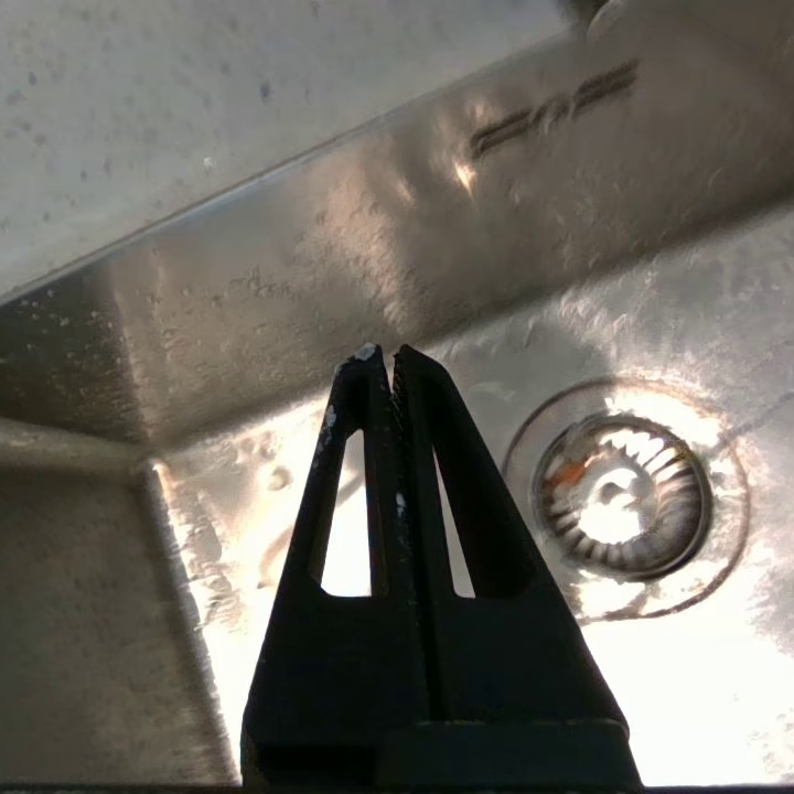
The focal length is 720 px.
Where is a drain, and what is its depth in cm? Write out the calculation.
Location: (619, 486)
Edges: (538, 470), (707, 521)
Apparent size = √((707 - 538)² + (521 - 470)²) = 177 px
True size ≈ 8.6 cm
Distance from the camera = focal length · true size / apparent size = 720 · 8.6 / 177 = 35.0 cm
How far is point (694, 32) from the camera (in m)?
0.20
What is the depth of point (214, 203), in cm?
20.4
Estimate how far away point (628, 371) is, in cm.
37.5
